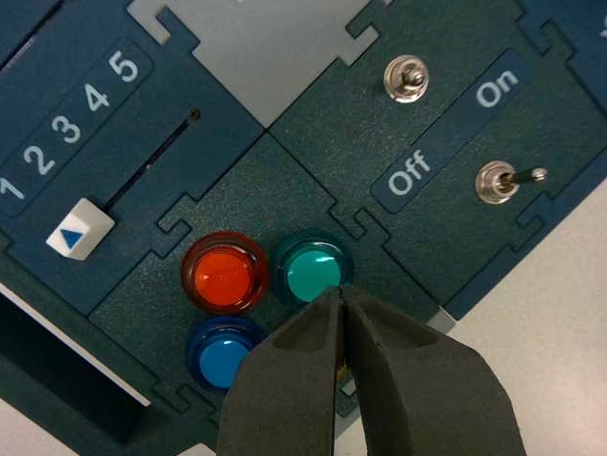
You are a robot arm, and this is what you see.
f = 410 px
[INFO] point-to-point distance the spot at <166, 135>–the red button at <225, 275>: 5.4 centimetres
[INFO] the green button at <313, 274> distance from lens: 15.2 centimetres
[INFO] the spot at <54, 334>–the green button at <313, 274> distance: 12.4 centimetres
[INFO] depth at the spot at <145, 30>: 14.1 centimetres
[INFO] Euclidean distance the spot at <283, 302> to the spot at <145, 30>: 10.8 centimetres
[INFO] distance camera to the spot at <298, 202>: 15.5 centimetres
